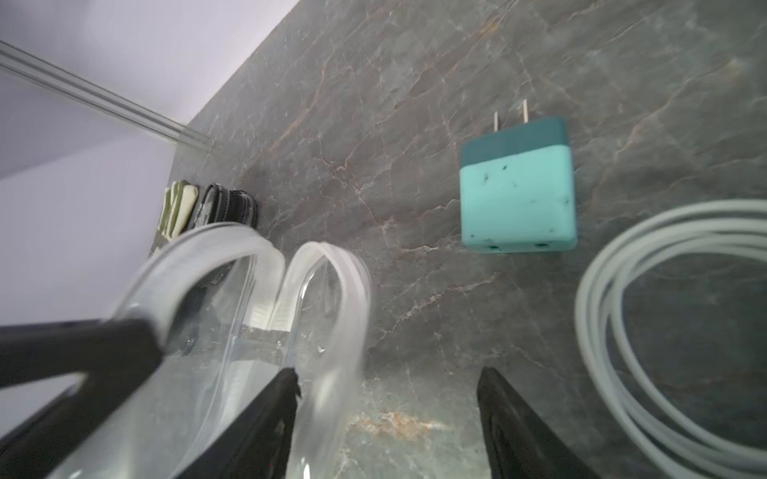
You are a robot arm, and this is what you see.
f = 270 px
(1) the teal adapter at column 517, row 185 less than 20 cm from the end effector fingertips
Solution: Yep
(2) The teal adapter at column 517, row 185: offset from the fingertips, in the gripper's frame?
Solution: Right by 4.9 cm / up by 5.7 cm / forward by 3.7 cm
